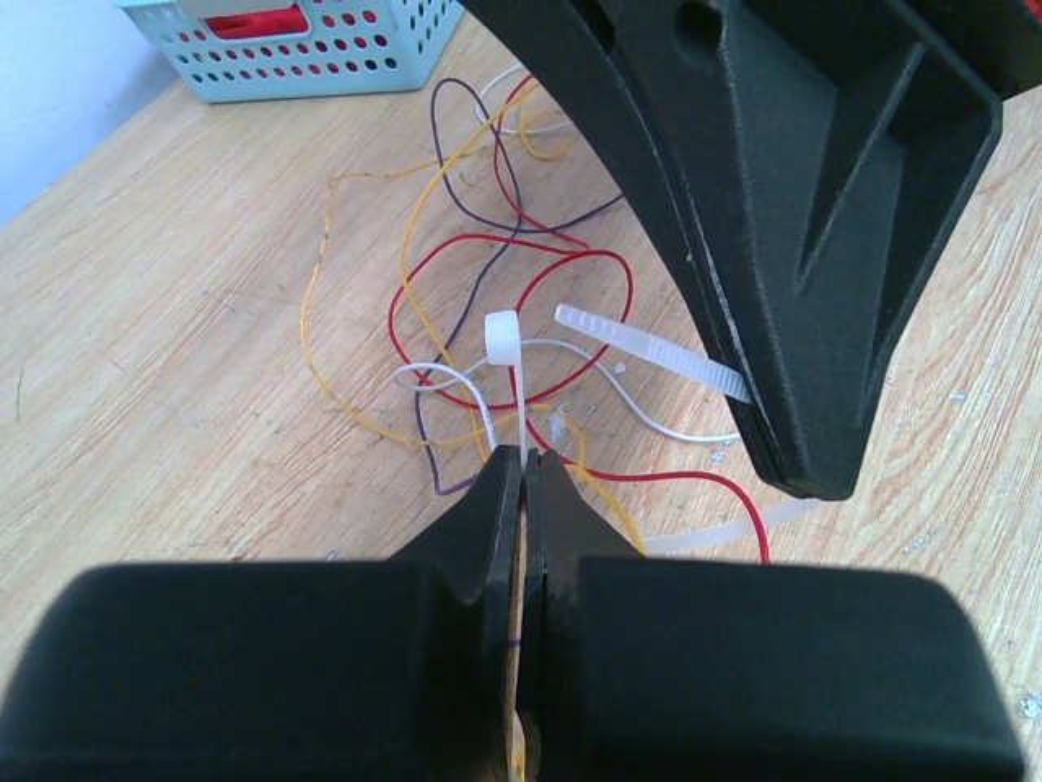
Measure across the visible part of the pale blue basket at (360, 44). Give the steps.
Actual span ≈ 19.9 cm
Opposite edges: (161, 51), (442, 51)
Apparent span = 442 - 161 = 281 px
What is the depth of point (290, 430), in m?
0.290
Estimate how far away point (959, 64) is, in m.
0.112
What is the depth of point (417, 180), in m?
0.370
